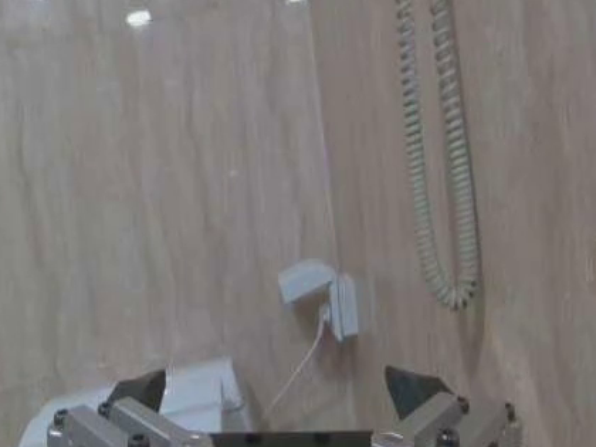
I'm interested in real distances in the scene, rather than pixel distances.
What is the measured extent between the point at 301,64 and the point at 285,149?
0.163 meters

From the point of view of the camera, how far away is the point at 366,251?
962mm

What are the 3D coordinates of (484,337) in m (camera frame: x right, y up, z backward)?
(0.204, -0.094, -0.522)

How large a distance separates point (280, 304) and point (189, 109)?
0.415 m

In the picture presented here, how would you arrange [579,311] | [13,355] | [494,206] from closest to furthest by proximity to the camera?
[579,311], [494,206], [13,355]

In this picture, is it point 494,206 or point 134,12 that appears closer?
point 494,206

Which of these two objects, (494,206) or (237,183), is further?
(237,183)

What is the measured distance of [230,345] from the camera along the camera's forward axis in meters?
1.092

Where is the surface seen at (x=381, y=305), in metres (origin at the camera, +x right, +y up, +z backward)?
(0.159, -0.120, -0.912)

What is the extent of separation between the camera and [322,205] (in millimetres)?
1132

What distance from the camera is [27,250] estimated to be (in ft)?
3.410

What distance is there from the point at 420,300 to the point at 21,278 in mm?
899

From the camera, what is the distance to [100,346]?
105.4cm

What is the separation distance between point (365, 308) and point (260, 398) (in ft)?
1.023

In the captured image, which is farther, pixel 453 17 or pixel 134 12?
pixel 134 12

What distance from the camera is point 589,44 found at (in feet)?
1.131

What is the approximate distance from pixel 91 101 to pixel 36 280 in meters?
0.346

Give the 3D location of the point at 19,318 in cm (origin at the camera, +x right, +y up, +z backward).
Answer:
(-66.1, -16.8, -103.0)

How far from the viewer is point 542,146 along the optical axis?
0.401 metres

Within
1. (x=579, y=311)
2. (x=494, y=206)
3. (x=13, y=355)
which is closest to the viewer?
(x=579, y=311)

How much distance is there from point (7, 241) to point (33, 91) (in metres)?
0.276

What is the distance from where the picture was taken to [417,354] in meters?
0.739

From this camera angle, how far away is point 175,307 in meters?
1.080
